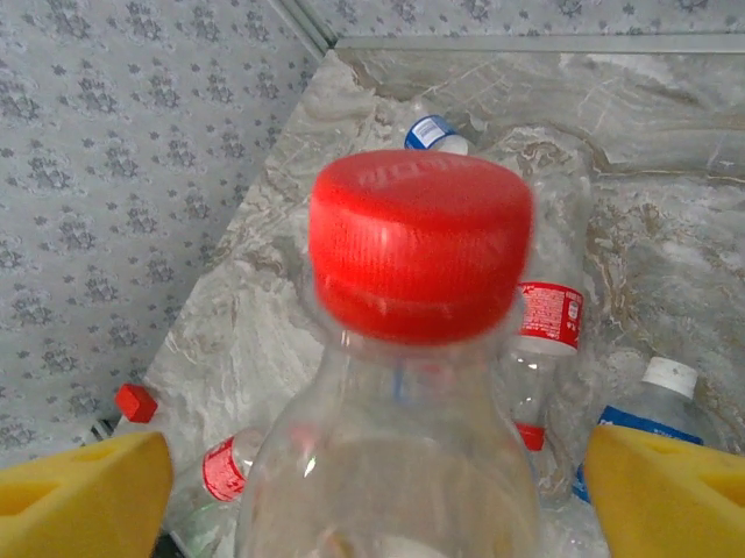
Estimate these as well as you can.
Sliding the small red block at (135, 403) straight sideways in the image until it meets the white cap at (666, 372), which direction would it travel: left or right?
=> Right.
Moving straight from the camera at a steady speed, which of the small red block at (135, 403) or the white cap at (666, 372) would be reached later?
=> The small red block.
Scanning the picture right to left like Arabic text, which would you reach first, the small red block at (135, 403) or the white cap at (666, 372)?
=> The white cap.
Does `assert z(the small red block at (135, 403)) <= z(the white cap at (666, 372))` pass, with z the distance along the camera's optical axis?
=> No.
